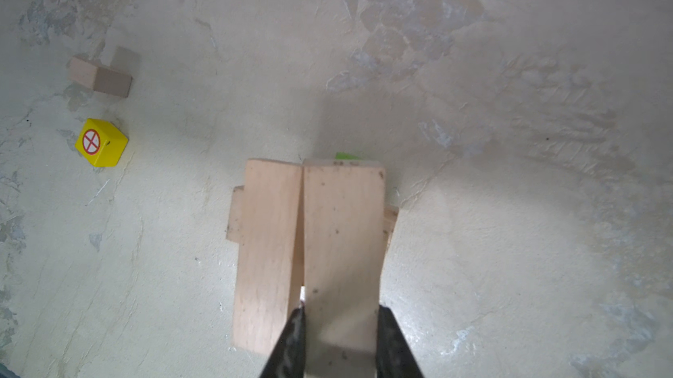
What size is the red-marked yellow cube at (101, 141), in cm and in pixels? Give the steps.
Actual span ≈ 3.7 cm
Endpoints: (91, 163), (110, 123)
Span in the image = √((110 − 91)² + (163 − 123)²) = 44 px
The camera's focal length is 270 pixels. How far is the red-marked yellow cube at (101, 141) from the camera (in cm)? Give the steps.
Depth = focal length × actual span / span in the image = 270 × 3.7 / 44 = 22.7 cm
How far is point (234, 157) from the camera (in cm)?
22.8
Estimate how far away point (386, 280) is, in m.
0.20
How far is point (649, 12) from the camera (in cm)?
16.1
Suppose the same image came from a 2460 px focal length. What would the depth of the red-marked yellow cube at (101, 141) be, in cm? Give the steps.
Depth = focal length × actual span / span in the image = 2460 × 3.7 / 44 = 206.9 cm
